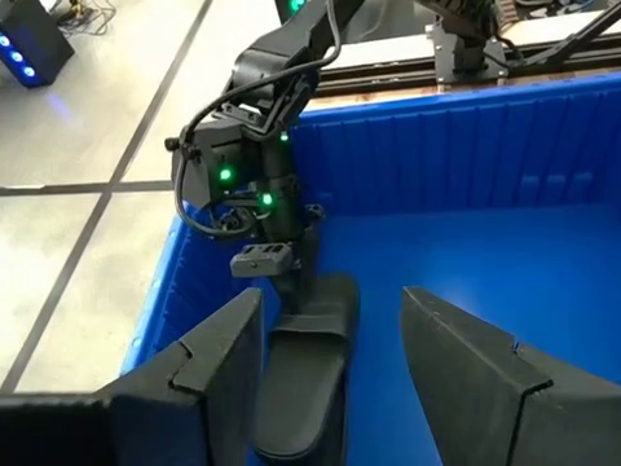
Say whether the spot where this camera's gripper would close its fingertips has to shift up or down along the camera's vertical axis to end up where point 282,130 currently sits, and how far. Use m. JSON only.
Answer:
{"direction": "up", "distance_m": 0.112}

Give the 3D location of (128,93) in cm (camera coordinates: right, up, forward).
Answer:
(-121.7, 93.0, 276.6)

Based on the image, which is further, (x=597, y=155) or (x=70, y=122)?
(x=70, y=122)

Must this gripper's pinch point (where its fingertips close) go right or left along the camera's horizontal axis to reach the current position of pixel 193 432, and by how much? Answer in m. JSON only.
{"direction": "left", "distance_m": 0.023}

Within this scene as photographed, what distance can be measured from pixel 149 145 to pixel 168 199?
49.5 cm

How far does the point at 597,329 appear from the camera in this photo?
1.560 feet

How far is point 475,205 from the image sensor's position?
0.589 m

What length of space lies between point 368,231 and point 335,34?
0.299 m

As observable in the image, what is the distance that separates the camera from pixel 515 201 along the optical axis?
0.574 metres

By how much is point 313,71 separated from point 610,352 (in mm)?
434

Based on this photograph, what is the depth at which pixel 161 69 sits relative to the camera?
2.845 metres

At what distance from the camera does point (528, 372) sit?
64 mm

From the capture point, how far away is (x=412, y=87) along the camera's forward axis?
0.817 meters

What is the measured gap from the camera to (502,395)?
64 mm

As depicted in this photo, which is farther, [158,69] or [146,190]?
[158,69]

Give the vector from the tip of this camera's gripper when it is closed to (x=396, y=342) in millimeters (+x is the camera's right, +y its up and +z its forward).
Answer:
(97, -114, 405)

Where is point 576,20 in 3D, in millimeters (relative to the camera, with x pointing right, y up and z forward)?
(473, 379, 750)

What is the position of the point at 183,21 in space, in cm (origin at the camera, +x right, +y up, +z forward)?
(-98.5, 163.2, 320.2)

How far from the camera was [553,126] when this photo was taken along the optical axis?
474mm

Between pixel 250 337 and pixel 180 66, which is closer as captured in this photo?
pixel 250 337

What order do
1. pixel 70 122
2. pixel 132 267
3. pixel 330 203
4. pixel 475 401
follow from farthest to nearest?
1. pixel 70 122
2. pixel 132 267
3. pixel 330 203
4. pixel 475 401

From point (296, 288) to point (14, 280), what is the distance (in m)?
2.145

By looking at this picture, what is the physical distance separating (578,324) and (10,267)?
2.436 m

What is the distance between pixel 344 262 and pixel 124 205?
185.5 cm

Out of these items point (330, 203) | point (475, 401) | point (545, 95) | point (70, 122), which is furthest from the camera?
point (70, 122)

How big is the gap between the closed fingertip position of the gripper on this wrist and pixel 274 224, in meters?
0.308

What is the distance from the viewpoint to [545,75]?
74.0cm
